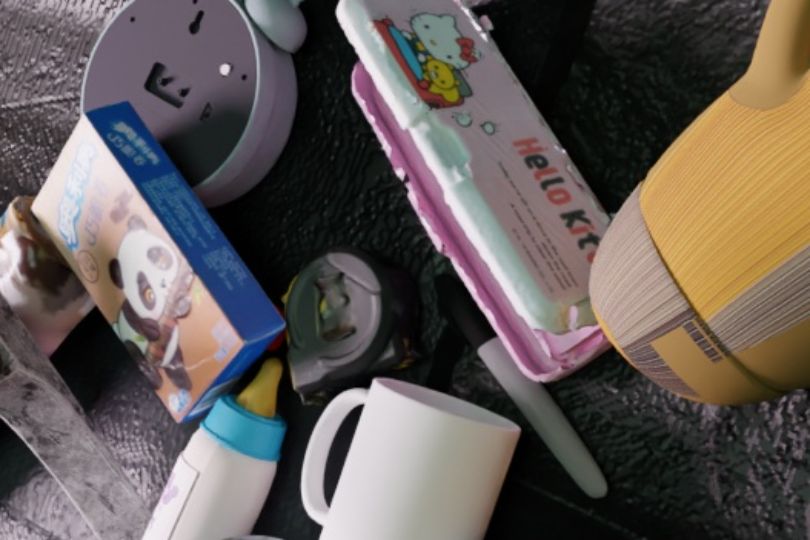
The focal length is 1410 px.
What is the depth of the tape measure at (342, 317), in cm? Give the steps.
Edges: (332, 250), (332, 395)
Real size across the line of sight ~ 7.4 cm
Size in the image = 395 - 250 = 145 px
Distance from the camera = focal length * real size / size in the image = 1410 * 7.4 / 145 = 72.0 cm
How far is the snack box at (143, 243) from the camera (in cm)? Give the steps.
Edges: (66, 142), (236, 380)
Real size across the line of sight ~ 15.5 cm
Size in the image = sqrt((236 - 66)**2 + (380 - 142)**2) = 292 px
Distance from the camera = focal length * real size / size in the image = 1410 * 15.5 / 292 = 74.8 cm
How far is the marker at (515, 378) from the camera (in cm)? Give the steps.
Edges: (437, 276), (606, 496)
Real size across the line of sight ~ 13.5 cm
Size in the image = sqrt((606 - 437)**2 + (496 - 276)**2) = 277 px
Distance from the camera = focal length * real size / size in the image = 1410 * 13.5 / 277 = 68.7 cm
